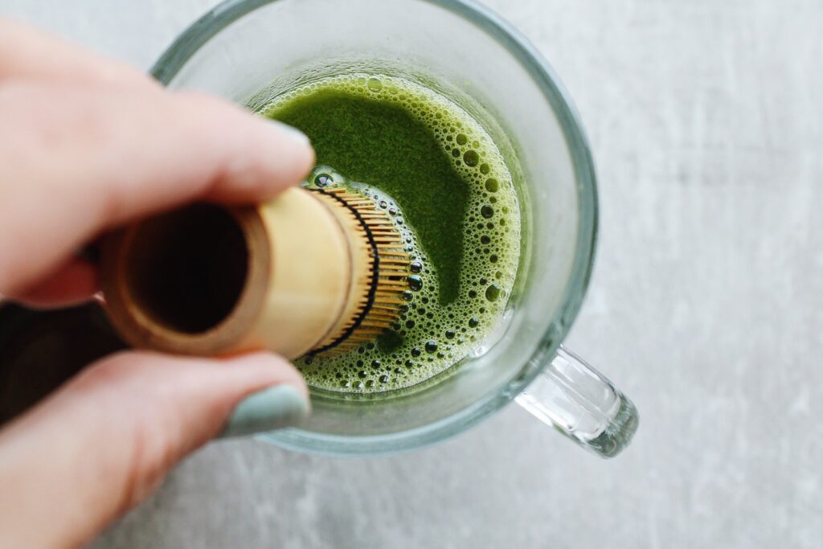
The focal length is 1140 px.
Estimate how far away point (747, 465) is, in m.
0.292
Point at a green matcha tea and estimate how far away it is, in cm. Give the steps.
Position in the image: (423, 210)
Endpoints: (383, 76), (448, 368)
Apparent span = sqrt((448 - 383)^2 + (368 - 76)^2) = 299 px
True span: about 6.6 cm
Distance from the camera = focal length * true span / apparent span = 1140 * 6.6 / 299 = 25.2 cm
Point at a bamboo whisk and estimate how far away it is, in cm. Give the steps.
Position in the image: (257, 276)
Endpoints: (104, 286), (407, 264)
Apparent span = sqrt((407 - 104)^2 + (286 - 264)^2) = 304 px
True span: about 5.1 cm
Distance from the camera = focal length * true span / apparent span = 1140 * 5.1 / 304 = 19.1 cm
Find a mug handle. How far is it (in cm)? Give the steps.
Position in the image: (581, 405)
Endpoints: (538, 375), (630, 440)
Apparent span = sqrt((630 - 538)^2 + (440 - 375)^2) = 113 px
True span: about 2.4 cm
Distance from the camera = focal length * true span / apparent span = 1140 * 2.4 / 113 = 24.2 cm
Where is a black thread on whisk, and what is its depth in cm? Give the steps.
Position in the image: (373, 276)
Endpoints: (345, 340), (356, 208)
Apparent span = sqrt((356 - 345)^2 + (340 - 208)^2) = 132 px
True span: about 2.7 cm
Distance from the camera = focal length * true span / apparent span = 1140 * 2.7 / 132 = 23.3 cm
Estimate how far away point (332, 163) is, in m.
0.255
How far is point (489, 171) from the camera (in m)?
0.256
